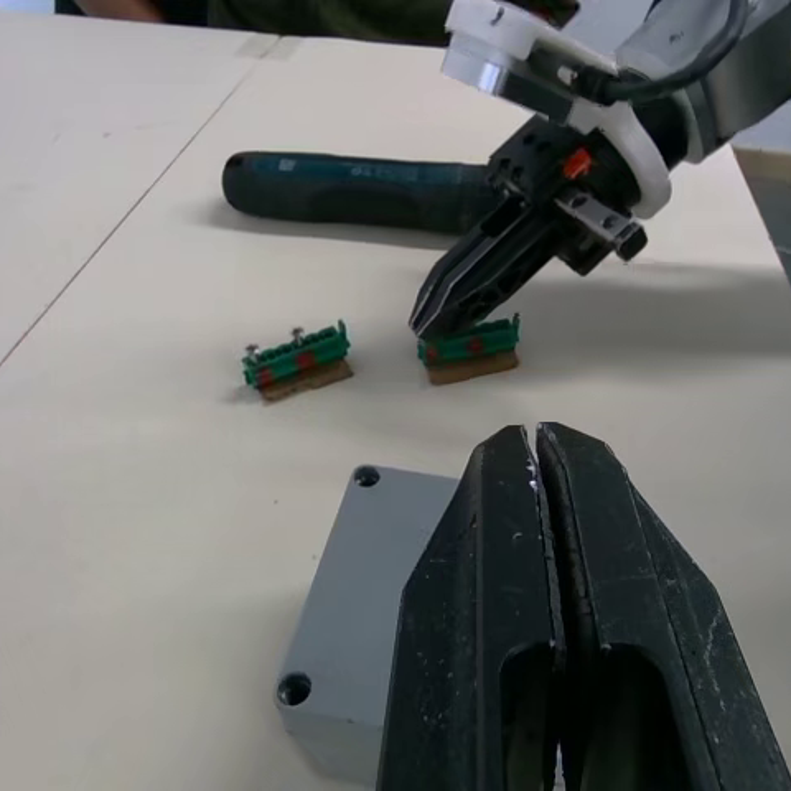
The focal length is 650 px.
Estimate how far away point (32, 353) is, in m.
0.303
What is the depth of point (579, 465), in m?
0.078
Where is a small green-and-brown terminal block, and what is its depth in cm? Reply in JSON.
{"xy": [473, 346], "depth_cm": 29.5}
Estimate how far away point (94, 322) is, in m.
0.319
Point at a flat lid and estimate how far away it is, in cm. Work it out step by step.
Pixel: (361, 584)
Edge pixels: (317, 760), (397, 469)
Size in the image = √((397 − 317)² + (760 − 469)²) = 302 px
Physical size ≈ 8.0 cm
Distance = focal length × physical size ÷ size in the image = 650 × 8.0 ÷ 302 = 17.2 cm
